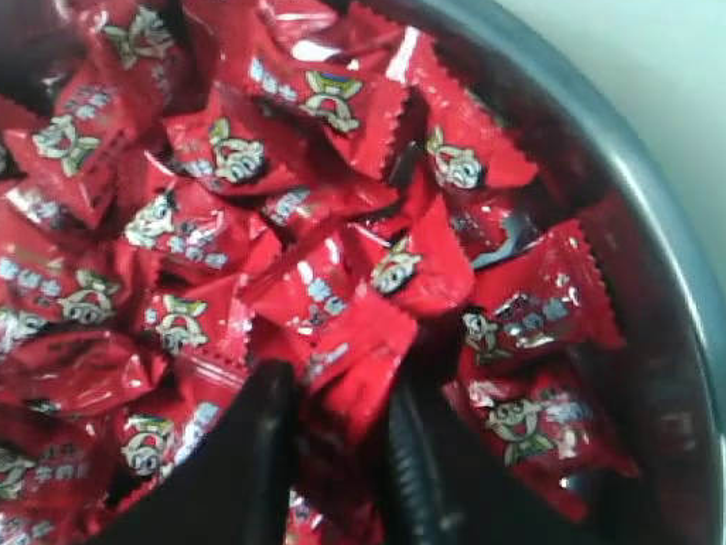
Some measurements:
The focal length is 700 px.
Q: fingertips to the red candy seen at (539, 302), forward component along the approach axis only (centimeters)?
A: 3.3 cm or so.
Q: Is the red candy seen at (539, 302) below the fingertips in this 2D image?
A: No.
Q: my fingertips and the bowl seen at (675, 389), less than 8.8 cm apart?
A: yes
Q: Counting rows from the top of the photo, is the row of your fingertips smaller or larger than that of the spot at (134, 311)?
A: The row number is larger for the fingertips.
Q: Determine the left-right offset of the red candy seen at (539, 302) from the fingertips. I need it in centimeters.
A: Approximately 4.4 cm to the right.
